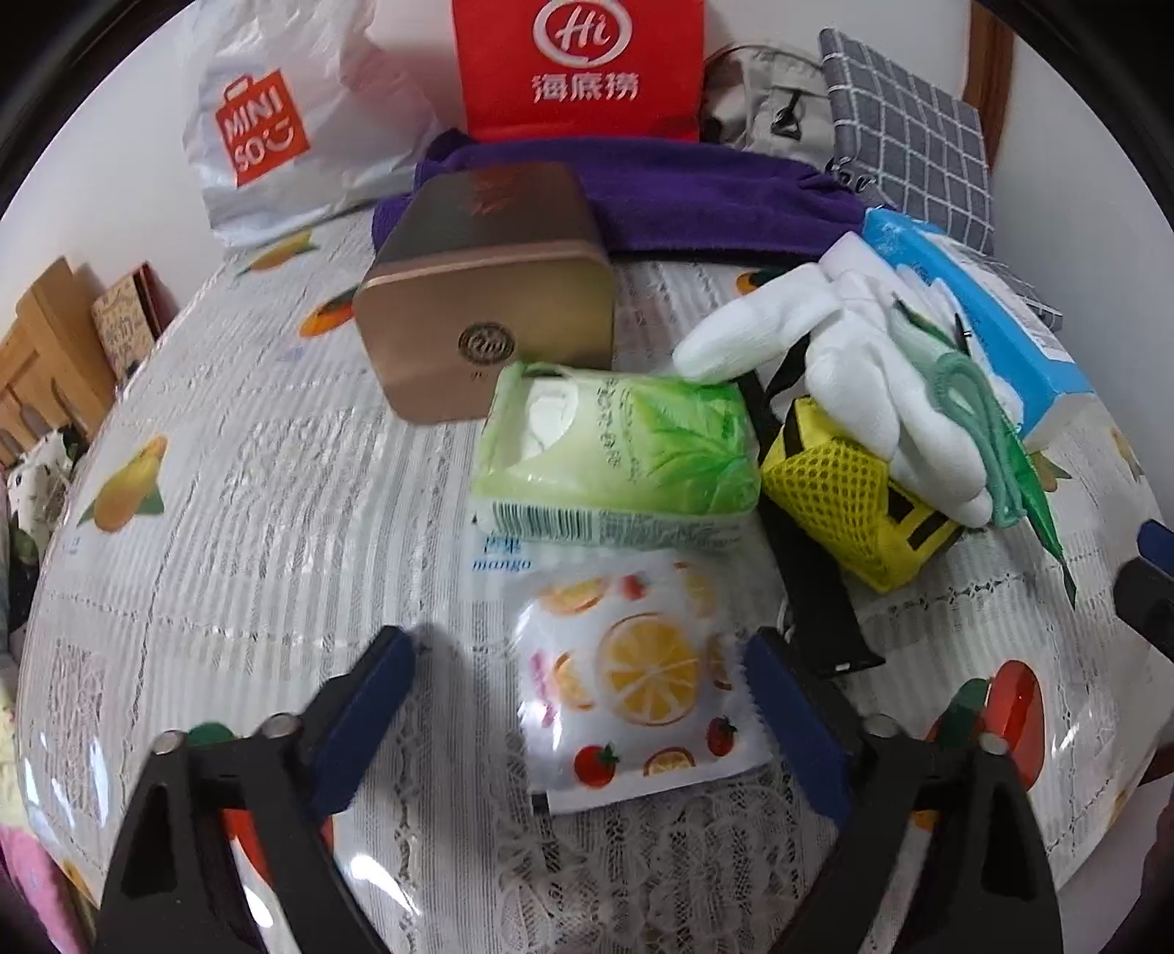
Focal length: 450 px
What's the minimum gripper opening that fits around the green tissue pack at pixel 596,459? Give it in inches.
In reality, the green tissue pack at pixel 596,459 is 2.0 in wide.

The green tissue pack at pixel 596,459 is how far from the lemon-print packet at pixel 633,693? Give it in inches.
The Euclidean distance from the lemon-print packet at pixel 633,693 to the green tissue pack at pixel 596,459 measures 2.4 in.

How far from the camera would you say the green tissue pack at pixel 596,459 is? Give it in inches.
The camera is separated from the green tissue pack at pixel 596,459 by 4.5 in.

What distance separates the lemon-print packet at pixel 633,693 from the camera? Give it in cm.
Along the camera's viewing axis, the lemon-print packet at pixel 633,693 is 10.6 cm out.

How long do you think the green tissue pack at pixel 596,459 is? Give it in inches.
The real-world length of the green tissue pack at pixel 596,459 comes to approximately 3.0 in.

